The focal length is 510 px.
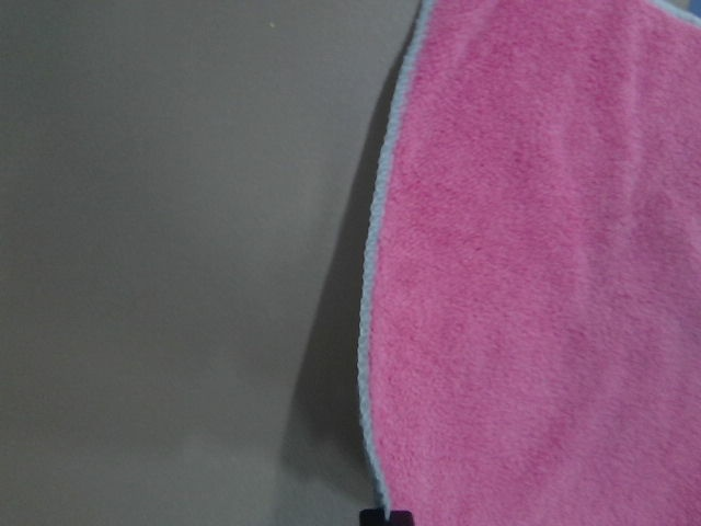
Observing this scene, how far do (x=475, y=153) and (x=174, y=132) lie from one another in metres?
0.11

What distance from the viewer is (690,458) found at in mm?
228

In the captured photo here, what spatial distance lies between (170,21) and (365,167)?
0.269 feet

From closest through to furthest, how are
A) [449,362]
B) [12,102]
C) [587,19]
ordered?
1. [12,102]
2. [449,362]
3. [587,19]

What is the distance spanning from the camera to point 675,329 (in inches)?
8.93

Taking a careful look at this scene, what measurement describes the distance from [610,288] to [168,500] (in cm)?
19.1

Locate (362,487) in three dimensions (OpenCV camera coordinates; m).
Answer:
(0.004, 0.081, 0.187)

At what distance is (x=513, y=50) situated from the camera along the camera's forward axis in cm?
20.6

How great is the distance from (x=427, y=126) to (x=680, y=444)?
181mm

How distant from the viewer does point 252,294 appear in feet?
0.58

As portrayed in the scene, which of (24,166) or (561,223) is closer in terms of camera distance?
(24,166)

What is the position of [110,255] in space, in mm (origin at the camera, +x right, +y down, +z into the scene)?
(-77, -3, 164)

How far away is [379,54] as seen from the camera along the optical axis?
191 mm

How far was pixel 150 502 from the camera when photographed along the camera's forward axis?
0.545 ft

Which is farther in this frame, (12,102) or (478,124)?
(478,124)

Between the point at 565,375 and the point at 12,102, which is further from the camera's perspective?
the point at 565,375

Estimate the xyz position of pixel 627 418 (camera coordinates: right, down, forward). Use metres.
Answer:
(0.119, 0.066, 0.219)

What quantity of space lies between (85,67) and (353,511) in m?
0.18

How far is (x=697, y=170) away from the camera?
23.2 centimetres

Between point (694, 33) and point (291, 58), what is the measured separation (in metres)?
0.19

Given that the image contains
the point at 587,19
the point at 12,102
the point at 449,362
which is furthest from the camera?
the point at 587,19

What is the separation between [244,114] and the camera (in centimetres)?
17.6

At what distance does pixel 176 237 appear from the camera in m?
0.17
